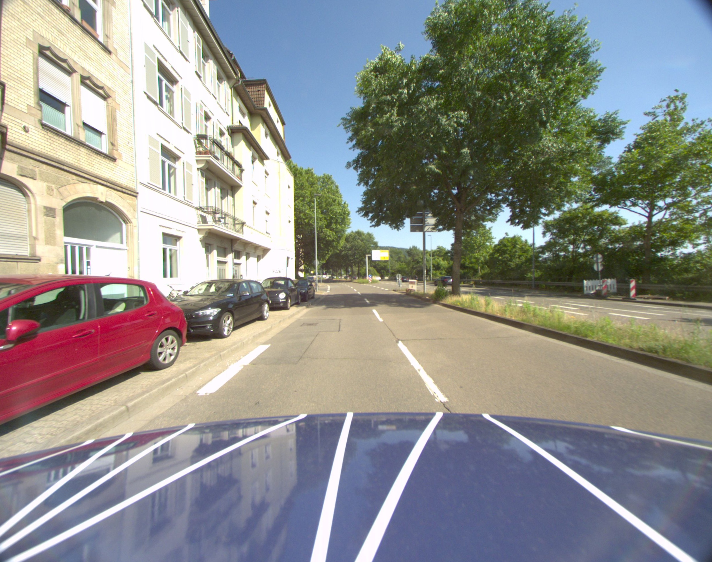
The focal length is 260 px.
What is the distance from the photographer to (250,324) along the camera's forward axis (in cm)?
823

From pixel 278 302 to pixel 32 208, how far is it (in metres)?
7.28

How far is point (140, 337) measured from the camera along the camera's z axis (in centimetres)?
367

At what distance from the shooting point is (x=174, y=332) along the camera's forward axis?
14.3 ft

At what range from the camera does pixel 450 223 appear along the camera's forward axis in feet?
62.5

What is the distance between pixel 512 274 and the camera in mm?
32700

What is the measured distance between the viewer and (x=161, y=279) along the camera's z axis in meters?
10.6

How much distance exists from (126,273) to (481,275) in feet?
134

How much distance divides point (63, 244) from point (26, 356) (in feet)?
23.3

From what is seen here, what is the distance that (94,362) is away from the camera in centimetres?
302

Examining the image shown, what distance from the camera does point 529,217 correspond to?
496 inches

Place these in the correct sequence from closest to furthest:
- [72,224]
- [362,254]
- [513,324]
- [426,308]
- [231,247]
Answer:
[513,324], [72,224], [426,308], [231,247], [362,254]

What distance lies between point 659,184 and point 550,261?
33.3 ft

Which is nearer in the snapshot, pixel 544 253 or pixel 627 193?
pixel 627 193

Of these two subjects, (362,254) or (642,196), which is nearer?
(642,196)

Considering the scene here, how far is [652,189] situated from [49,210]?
29165 mm

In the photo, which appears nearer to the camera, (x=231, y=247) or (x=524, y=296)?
(x=231, y=247)

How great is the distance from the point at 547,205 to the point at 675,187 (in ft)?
44.2

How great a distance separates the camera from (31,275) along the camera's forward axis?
6.26 m

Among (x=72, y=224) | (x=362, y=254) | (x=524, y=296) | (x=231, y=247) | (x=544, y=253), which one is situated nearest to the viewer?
(x=72, y=224)

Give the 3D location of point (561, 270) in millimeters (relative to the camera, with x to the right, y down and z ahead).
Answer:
(19454, -1015, 25628)

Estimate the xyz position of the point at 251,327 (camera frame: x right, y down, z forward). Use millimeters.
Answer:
(-3433, 1509, 8522)

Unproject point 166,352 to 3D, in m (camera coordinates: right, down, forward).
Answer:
(-3.09, 1.16, 4.23)
